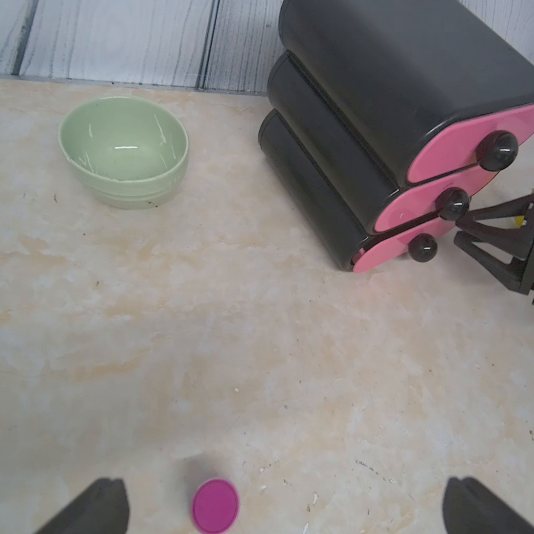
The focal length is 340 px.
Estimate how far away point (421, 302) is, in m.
0.38
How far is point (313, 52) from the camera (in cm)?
30.0
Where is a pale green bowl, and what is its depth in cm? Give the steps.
Location: (121, 138)
Opposite edges: (123, 96), (123, 207)
Apparent size = 207 - 96 = 111 px
True size ≈ 10.8 cm
Distance from the camera = focal length * true size / apparent size = 340 * 10.8 / 111 = 33.1 cm
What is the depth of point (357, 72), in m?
0.27
